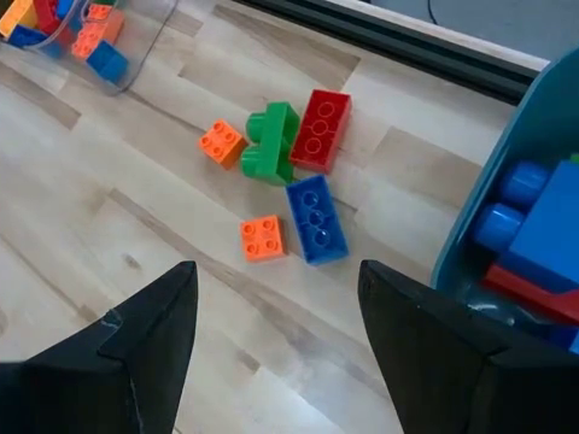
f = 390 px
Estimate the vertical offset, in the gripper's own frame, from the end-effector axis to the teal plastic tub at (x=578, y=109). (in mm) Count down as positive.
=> -35
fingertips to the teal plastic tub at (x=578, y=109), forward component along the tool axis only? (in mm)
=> 125
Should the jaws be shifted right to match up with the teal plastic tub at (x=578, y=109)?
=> yes
